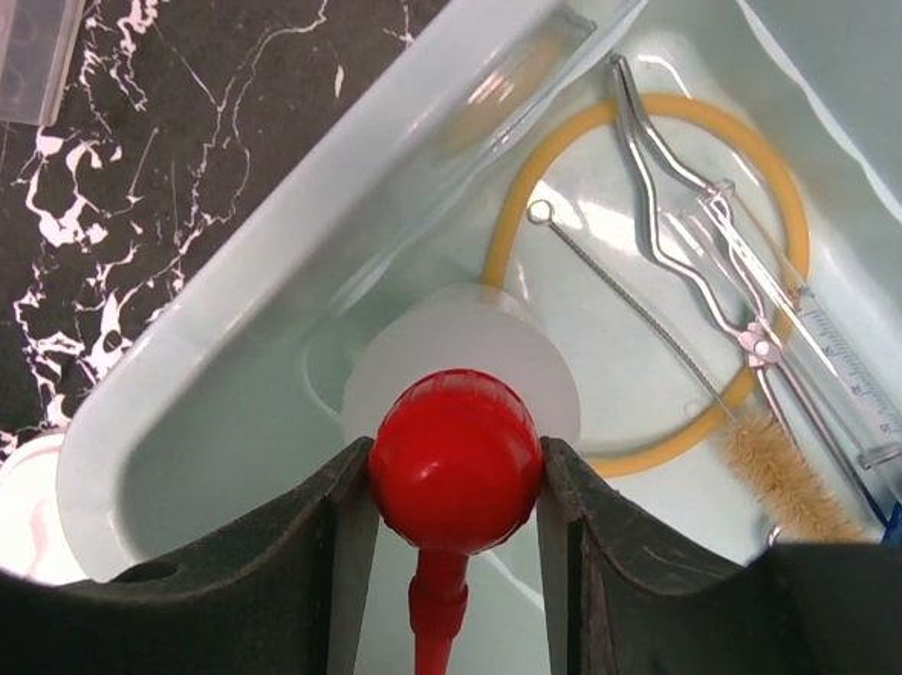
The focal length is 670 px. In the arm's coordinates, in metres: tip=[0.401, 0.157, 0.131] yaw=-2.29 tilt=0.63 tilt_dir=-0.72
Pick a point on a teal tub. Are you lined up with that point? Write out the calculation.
Teal tub: pixel (222, 290)
Where the gripper would land, going straight down: (455, 451)
Error right in the image ≈ -0.036 m
Error up in the image ≈ 0.040 m
Image right, in the arm's axes = (cos(yaw), sin(yaw)) = (cos(-2.29), sin(-2.29)) = (-0.659, -0.752)
Image up, in the arm's axes = (-sin(yaw), cos(yaw)) = (0.752, -0.659)
Move = error right * image right + error up * image up = -0.036 * (-0.659, -0.752) + 0.040 * (0.752, -0.659) = (0.054, 0.001) m
Target = tip + move = (0.401, 0.157) + (0.054, 0.001) = (0.455, 0.158) m
Length of the move = sqrt(0.054^2 + 0.001^2) = 0.054 m
Lined up (within 0.02 m)? 0.054 >= 0.02, so no
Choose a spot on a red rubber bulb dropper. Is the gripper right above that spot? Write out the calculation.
Red rubber bulb dropper: pixel (454, 455)
Where the gripper would land, going straight down: (455, 451)
Error right in the image ≈ 0.001 m
Error up in the image ≈ 0.011 m
Image right, in the arm's axes = (cos(yaw), sin(yaw)) = (cos(-2.29), sin(-2.29)) = (-0.659, -0.752)
Image up, in the arm's axes = (-sin(yaw), cos(yaw)) = (0.752, -0.659)
Move = error right * image right + error up * image up = 0.001 * (-0.659, -0.752) + 0.011 * (0.752, -0.659) = (0.008, -0.008) m
Target = tip + move = (0.401, 0.157) + (0.008, -0.008) = (0.409, 0.149) m
Length of the move = sqrt(0.008^2 + (-0.008)^2) = 0.011 m
Lined up (within 0.02 m)? 0.011 < 0.02, so yes
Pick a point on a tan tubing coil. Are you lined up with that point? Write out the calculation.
Tan tubing coil: pixel (792, 214)
Where the gripper would land, going straight down: (455, 451)
Error right in the image ≈ 0.122 m
Error up in the image ≈ 0.052 m
Image right, in the arm's axes = (cos(yaw), sin(yaw)) = (cos(-2.29), sin(-2.29)) = (-0.659, -0.752)
Image up, in the arm's axes = (-sin(yaw), cos(yaw)) = (0.752, -0.659)
Move = error right * image right + error up * image up = 0.122 * (-0.659, -0.752) + 0.052 * (0.752, -0.659) = (-0.041, -0.126) m
Target = tip + move = (0.401, 0.157) + (-0.041, -0.126) = (0.360, 0.031) m
Length of the move = sqrt((-0.041)^2 + (-0.126)^2) = 0.133 m
Lined up (within 0.02 m)? 0.133 >= 0.02, so no
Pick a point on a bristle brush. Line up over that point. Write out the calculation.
Bristle brush: pixel (781, 477)
Where the gripper would land, going straight down: (455, 451)
Error right in the image ≈ 0.127 m
Error up in the image ≈ -0.051 m
Image right, in the arm's axes = (cos(yaw), sin(yaw)) = (cos(-2.29), sin(-2.29)) = (-0.659, -0.752)
Image up, in the arm's axes = (-sin(yaw), cos(yaw)) = (0.752, -0.659)
Move = error right * image right + error up * image up = 0.127 * (-0.659, -0.752) + (-0.051) * (0.752, -0.659) = (-0.122, -0.062) m
Target = tip + move = (0.401, 0.157) + (-0.122, -0.062) = (0.279, 0.095) m
Length of the move = sqrt((-0.122)^2 + (-0.062)^2) = 0.137 m
Lined up before moving (within 0.02 m)? 0.137 >= 0.02, so no
